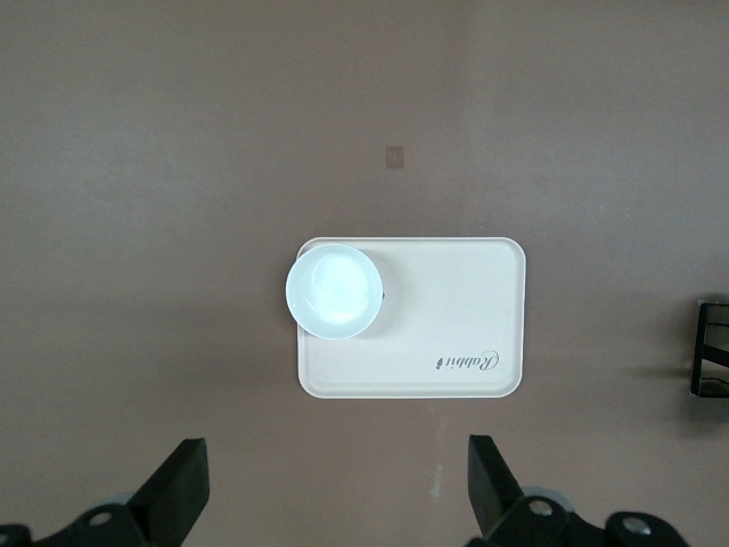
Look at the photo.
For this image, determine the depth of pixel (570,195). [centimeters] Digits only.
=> 58.6
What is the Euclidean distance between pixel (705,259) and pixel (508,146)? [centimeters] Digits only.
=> 31.2
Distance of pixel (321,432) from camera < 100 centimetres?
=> yes
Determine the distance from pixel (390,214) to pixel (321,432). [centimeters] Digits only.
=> 31.5
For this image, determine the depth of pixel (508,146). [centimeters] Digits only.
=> 58.0
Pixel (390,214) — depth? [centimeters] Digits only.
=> 58.8
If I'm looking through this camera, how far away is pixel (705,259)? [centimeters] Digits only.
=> 59.6
